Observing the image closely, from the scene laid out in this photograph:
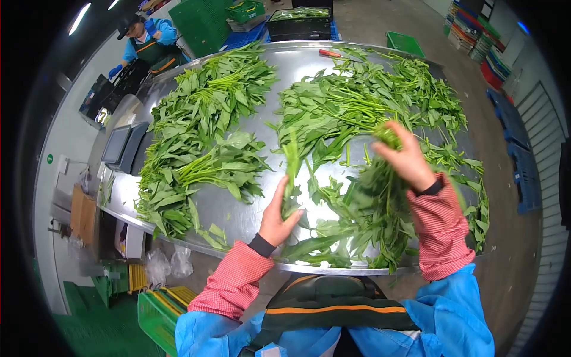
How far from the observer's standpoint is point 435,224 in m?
0.232

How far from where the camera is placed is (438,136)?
0.579 meters

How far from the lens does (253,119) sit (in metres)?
0.693

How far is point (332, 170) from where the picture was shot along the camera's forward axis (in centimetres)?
58.5

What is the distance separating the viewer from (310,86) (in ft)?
2.119

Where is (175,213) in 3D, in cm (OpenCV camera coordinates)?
(-44.9, 10.4, 55.6)

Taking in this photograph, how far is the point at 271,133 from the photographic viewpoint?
64.6 centimetres

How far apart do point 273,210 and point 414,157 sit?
277 mm

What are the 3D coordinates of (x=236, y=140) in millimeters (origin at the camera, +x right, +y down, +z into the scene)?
(-211, -158, 601)

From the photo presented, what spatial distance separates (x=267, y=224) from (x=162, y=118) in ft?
2.566

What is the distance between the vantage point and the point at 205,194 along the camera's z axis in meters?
0.612

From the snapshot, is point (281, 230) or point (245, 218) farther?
point (245, 218)

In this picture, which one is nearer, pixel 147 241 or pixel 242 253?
pixel 242 253

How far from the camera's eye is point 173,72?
106.5 cm

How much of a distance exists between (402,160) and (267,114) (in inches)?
22.63

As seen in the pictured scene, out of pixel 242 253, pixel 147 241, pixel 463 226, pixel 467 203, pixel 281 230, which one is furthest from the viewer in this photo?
pixel 147 241

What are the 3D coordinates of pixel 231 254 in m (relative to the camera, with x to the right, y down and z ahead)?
(-0.131, 0.138, 0.329)

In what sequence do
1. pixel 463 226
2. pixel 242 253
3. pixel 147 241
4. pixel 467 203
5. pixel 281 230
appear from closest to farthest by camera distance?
1. pixel 463 226
2. pixel 242 253
3. pixel 281 230
4. pixel 467 203
5. pixel 147 241

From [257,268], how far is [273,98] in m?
0.654

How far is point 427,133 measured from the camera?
0.594 metres

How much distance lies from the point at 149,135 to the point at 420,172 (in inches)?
50.20

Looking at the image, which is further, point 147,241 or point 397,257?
point 147,241

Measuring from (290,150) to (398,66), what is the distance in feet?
2.627
